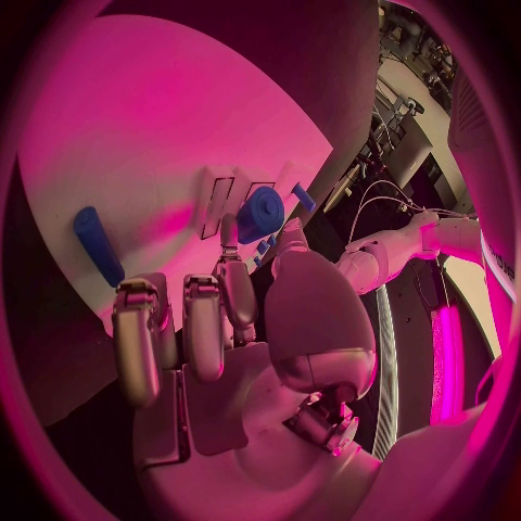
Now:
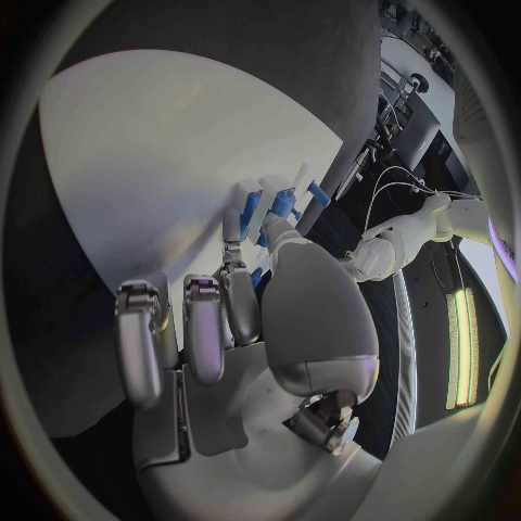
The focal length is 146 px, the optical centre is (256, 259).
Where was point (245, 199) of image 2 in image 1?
[213, 184]
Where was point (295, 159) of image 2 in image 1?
[278, 153]
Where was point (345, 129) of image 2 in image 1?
[336, 135]
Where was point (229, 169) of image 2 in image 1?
[196, 150]
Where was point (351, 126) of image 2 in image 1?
[342, 133]
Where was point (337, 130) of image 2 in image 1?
[327, 134]
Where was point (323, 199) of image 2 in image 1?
[309, 203]
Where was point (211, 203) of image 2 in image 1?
[174, 186]
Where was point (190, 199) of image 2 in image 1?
[148, 177]
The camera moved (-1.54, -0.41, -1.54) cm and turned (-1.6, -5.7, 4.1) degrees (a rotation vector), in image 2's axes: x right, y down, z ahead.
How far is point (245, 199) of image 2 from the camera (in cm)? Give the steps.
In image 1: (213, 184)
Lens distortion: too large to triangulate
Depth by eye: about 11.3 cm
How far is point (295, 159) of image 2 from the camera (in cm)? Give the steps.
In image 1: (278, 153)
Lens distortion: too large to triangulate
Depth by eye: about 15.3 cm
